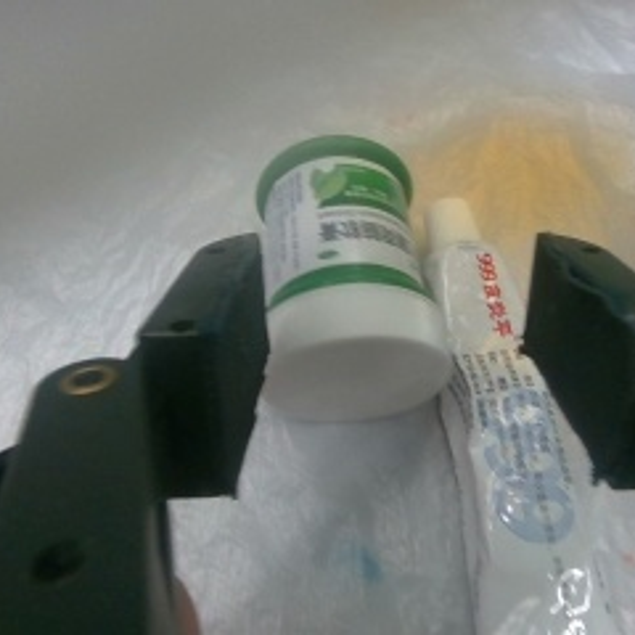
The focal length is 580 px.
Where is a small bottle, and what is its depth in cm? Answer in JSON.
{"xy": [358, 363], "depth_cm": 11.4}
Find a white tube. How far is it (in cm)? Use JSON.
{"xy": [541, 591], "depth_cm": 11.0}
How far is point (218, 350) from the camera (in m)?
0.07
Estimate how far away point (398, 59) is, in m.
0.20
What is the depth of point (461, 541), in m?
0.12
